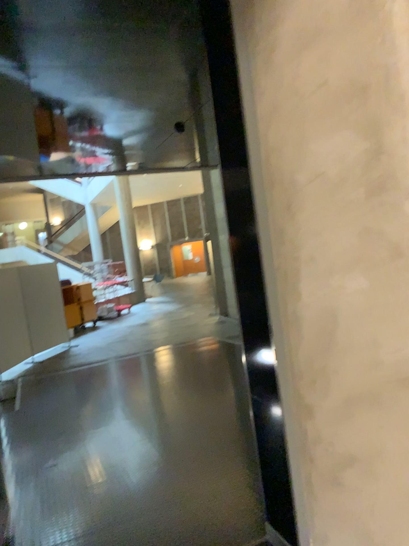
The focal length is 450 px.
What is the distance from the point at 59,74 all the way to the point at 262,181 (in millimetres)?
1519

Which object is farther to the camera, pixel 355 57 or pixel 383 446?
pixel 383 446

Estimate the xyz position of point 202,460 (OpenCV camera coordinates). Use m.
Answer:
(-0.02, 1.29, 3.10)

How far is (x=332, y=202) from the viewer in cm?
155

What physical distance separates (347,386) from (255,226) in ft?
2.34

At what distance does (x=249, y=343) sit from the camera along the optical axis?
2.15m

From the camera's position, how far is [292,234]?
1.72 meters

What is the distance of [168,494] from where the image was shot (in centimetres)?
278

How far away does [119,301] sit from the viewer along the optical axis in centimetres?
207

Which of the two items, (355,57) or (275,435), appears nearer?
(355,57)

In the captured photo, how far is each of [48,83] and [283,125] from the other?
5.37 feet

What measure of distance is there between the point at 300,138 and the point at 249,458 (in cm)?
226

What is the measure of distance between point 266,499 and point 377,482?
81 cm

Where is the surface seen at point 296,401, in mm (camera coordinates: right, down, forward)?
(364, 520, 1823)

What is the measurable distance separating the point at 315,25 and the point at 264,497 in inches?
82.8

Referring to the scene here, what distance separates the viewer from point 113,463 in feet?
10.6

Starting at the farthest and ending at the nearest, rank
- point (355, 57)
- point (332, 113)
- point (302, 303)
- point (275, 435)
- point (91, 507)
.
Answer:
point (91, 507) → point (275, 435) → point (302, 303) → point (332, 113) → point (355, 57)

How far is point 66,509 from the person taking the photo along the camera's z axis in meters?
2.85

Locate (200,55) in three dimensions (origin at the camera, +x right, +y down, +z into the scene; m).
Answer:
(-0.02, -1.04, 2.19)

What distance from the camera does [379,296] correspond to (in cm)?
146

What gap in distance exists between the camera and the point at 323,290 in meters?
1.64

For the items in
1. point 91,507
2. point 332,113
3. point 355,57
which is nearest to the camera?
point 355,57
